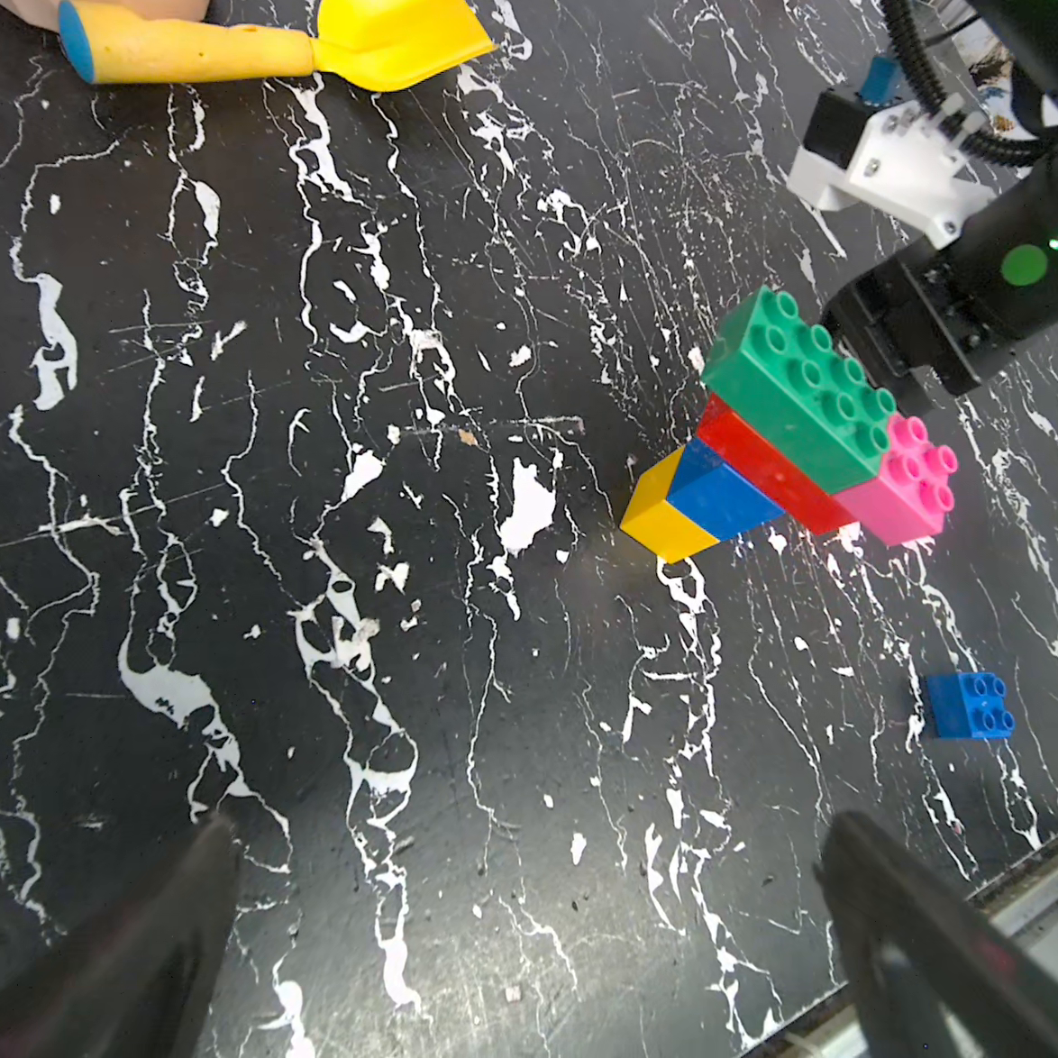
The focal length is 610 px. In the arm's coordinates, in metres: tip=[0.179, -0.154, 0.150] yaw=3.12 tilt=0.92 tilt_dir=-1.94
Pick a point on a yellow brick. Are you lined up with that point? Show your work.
Yellow brick: at (654, 523)
Where the gripper would land, going straight down: (375, 800)
Error right in the picture ≈ 0.110 m
Error up in the picture ≈ 0.105 m
Picture right, in the arm's axes = (cos(yaw), sin(yaw)) = (cos(3.12), sin(3.12)) = (-1.000, 0.022)
Picture up, in the arm's axes = (-sin(yaw), cos(yaw)) = (-0.022, -1.000)
Move = error right × picture right + error up × picture up = 0.110 × (-1.000, 0.022) + 0.105 × (-0.022, -1.000) = (-0.112, -0.103) m
Goal = tip + move = (0.179, -0.154) + (-0.112, -0.103) = (0.067, -0.257) m
Distance to move = √((-0.112)² + (-0.103)²) = 0.152 m
Lined up (within 0.02 m)? 0.152 ≥ 0.02, so no
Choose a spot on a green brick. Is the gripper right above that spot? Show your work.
Green brick: at (780, 376)
Where the gripper would land, going straight down: (375, 800)
Error right in the picture ≈ 0.092 m
Error up in the picture ≈ 0.116 m
Picture right, in the arm's axes = (cos(yaw), sin(yaw)) = (cos(3.12), sin(3.12)) = (-1.000, 0.022)
Picture up, in the arm's axes = (-sin(yaw), cos(yaw)) = (-0.022, -1.000)
Move = error right × picture right + error up × picture up = 0.092 × (-1.000, 0.022) + 0.116 × (-0.022, -1.000) = (-0.095, -0.114) m
Goal = tip + move = (0.179, -0.154) + (-0.095, -0.114) = (0.084, -0.268) m
Distance to move = √((-0.095)² + (-0.114)²) = 0.148 m
Lined up (within 0.02 m)? 0.148 ≥ 0.02, so no
